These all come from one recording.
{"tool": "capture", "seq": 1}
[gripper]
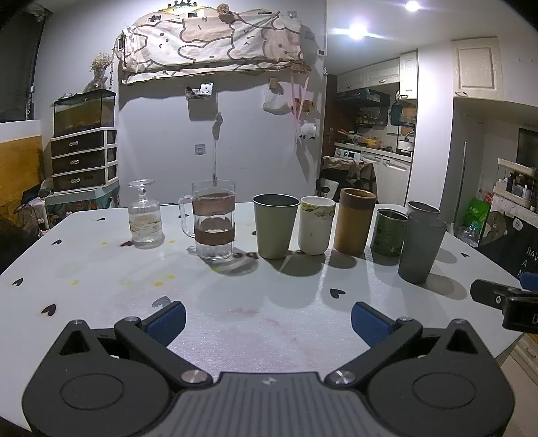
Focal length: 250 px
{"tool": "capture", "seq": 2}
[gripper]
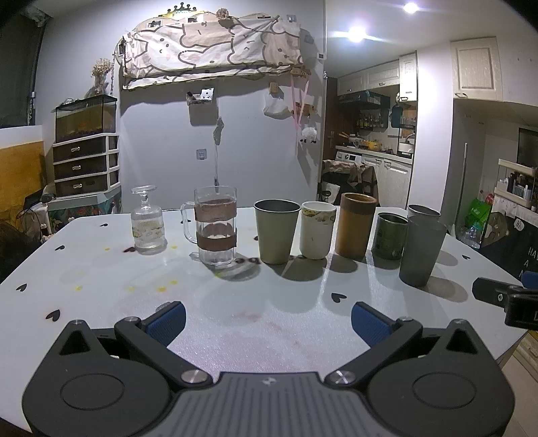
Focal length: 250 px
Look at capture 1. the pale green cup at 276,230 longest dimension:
12.2 centimeters
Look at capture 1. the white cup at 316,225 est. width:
6.0 centimeters
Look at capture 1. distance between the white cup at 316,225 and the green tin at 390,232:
16.5 centimeters
